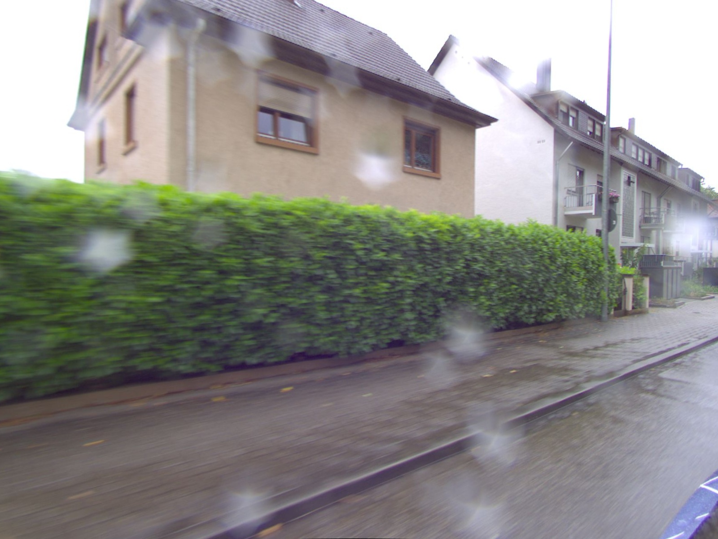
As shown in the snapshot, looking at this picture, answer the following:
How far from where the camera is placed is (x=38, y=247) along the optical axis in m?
3.85

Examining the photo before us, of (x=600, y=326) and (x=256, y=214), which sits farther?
(x=600, y=326)

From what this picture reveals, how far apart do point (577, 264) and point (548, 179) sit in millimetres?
11287

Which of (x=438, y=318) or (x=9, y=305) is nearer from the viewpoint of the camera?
(x=9, y=305)

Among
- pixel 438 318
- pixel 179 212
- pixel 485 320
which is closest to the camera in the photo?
pixel 179 212

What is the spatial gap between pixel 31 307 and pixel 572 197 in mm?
21689

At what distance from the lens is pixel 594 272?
10734 mm

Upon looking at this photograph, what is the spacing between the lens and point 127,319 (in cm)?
420

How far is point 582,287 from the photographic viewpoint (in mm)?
10095

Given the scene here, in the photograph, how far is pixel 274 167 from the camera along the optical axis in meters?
10.4

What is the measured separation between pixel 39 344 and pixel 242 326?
6.18 feet

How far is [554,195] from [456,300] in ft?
48.1

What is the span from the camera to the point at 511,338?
829cm

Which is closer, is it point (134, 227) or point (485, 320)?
point (134, 227)

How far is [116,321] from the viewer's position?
416 centimetres

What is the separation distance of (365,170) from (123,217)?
863cm

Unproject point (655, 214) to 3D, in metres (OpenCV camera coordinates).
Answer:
(18.38, -3.29, 27.65)

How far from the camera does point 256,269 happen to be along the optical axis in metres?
5.10

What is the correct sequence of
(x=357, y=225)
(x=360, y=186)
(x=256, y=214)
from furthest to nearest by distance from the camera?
(x=360, y=186)
(x=357, y=225)
(x=256, y=214)

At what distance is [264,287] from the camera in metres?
5.13

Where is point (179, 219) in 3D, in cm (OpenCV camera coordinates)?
(-186, -50, 460)

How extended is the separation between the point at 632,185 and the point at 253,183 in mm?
22973

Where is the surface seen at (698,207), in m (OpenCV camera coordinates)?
(26.65, -4.70, 35.12)
